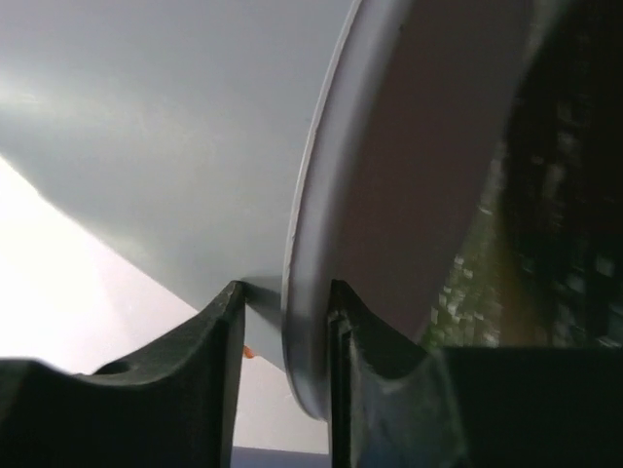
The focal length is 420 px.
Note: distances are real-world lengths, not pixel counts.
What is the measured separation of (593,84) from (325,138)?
125mm

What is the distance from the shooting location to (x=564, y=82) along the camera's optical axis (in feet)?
0.602

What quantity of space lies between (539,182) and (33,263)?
3.309ft

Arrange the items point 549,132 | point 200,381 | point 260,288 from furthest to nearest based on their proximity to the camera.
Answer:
point 549,132
point 260,288
point 200,381

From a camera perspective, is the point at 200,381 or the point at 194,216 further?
the point at 194,216

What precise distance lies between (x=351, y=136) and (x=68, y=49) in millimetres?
108

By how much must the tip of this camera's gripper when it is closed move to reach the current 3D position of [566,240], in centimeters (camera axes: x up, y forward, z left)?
(1.6, 2.4, -11.4)

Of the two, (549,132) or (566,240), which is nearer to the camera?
(566,240)

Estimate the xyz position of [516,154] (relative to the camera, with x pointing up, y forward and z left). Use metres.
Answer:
(0.044, 0.231, -0.113)

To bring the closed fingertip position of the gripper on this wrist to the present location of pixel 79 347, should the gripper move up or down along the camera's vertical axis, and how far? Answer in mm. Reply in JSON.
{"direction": "down", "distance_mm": 220}

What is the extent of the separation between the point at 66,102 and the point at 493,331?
24.3cm

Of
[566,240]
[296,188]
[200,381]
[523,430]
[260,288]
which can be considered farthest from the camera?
[566,240]

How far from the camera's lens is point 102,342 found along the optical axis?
883mm

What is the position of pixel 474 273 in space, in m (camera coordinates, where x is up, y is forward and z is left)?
(-0.028, 0.294, -0.114)

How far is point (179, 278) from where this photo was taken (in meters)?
0.159

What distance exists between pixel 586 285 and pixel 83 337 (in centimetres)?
95.2

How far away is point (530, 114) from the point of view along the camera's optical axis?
8.49 inches

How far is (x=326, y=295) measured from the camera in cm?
11.9

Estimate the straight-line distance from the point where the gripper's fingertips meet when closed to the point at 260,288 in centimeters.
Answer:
2.1

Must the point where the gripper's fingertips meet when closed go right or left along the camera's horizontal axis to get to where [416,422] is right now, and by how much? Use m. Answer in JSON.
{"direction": "right", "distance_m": 0.020}

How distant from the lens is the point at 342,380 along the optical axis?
8.8 cm

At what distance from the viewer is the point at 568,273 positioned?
171 mm

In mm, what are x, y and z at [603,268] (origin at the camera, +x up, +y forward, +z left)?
(-12, 147, -103)

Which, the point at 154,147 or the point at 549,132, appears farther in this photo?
the point at 549,132

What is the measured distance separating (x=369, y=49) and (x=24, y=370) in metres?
0.087

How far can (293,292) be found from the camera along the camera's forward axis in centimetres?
11.8

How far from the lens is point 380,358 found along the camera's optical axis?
0.254 ft
